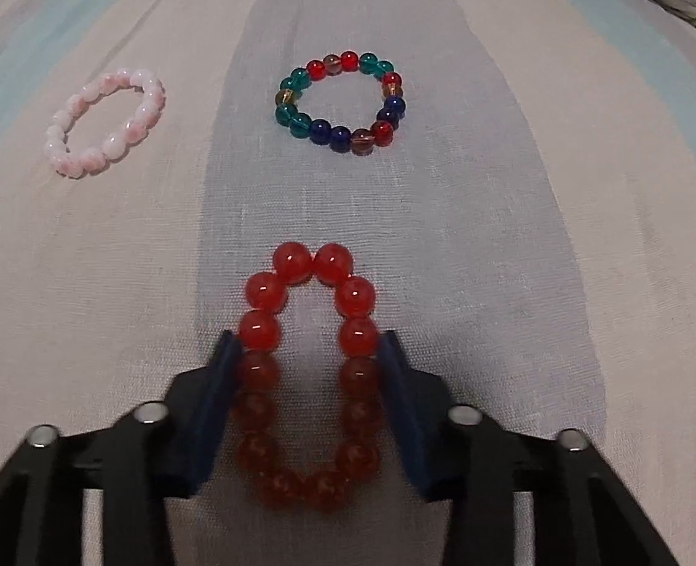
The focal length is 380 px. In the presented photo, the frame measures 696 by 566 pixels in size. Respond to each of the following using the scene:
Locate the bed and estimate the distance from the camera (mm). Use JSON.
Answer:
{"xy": [580, 248], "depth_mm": 139}

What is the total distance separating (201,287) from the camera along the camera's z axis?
0.413ft

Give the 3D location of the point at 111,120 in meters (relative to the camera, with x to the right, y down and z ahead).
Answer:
(-0.121, -0.082, 0.154)

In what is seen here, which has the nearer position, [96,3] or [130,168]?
[130,168]

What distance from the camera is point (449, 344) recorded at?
0.124 metres

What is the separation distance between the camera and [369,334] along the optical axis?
0.388 ft

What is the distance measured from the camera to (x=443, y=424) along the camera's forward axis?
78mm

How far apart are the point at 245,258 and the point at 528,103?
6.49 inches

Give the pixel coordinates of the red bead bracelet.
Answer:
(308, 378)

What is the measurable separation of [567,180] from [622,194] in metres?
0.036

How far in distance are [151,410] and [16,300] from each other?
11.0 cm

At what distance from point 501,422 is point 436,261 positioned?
0.202 ft

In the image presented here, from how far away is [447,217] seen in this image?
5.55 inches

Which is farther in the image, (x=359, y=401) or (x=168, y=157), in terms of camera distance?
(x=168, y=157)

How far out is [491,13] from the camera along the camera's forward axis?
0.214m

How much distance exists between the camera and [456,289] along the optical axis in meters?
0.131

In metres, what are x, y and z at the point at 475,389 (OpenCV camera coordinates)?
(0.043, 0.036, 0.118)

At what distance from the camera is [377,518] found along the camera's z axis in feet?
0.337

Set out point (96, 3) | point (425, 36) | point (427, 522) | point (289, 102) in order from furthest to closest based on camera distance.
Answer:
1. point (96, 3)
2. point (425, 36)
3. point (289, 102)
4. point (427, 522)
